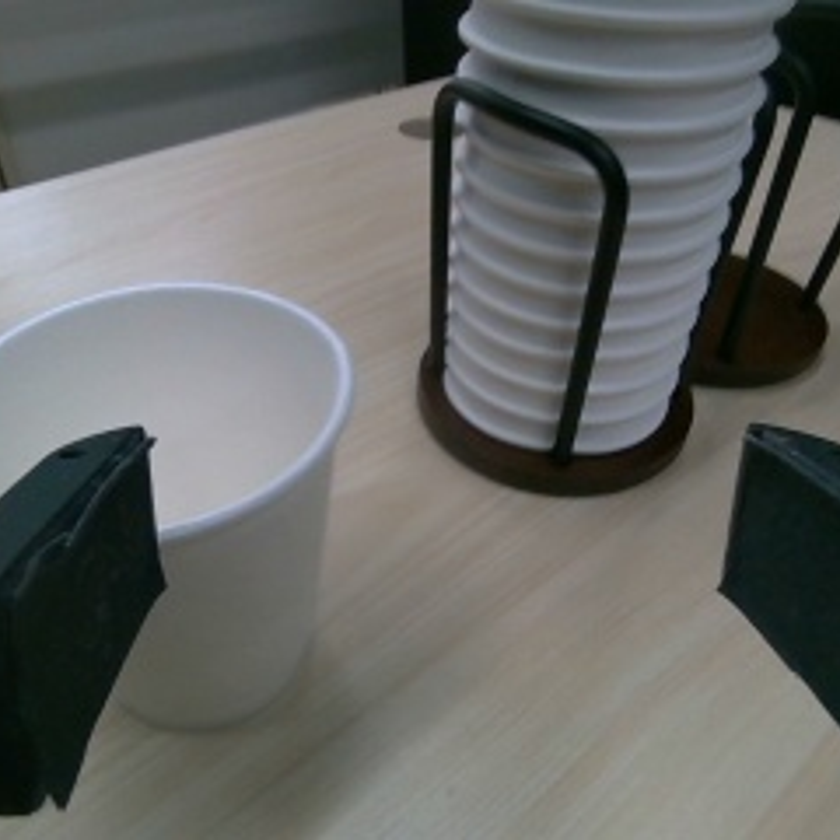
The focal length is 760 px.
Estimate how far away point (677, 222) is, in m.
0.215
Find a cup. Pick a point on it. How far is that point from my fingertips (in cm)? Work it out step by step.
Where the fingertips would meet: pixel (433, 471), depth ≈ 11.4 cm
Cup: pixel (204, 362), depth ≈ 20.3 cm
Ahead = object depth - fingertip depth = 20.3 - 11.4 = 8.9 cm
Right of the fingertips ≈ -5.3 cm
Down from the fingertips ≈ -2.3 cm
Distance = √(ahead² + right² + down²) = √(8.9² + (-5.3)² + (-2.3)²) = 10.6 cm
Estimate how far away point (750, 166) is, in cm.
23.9
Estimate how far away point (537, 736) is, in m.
0.203
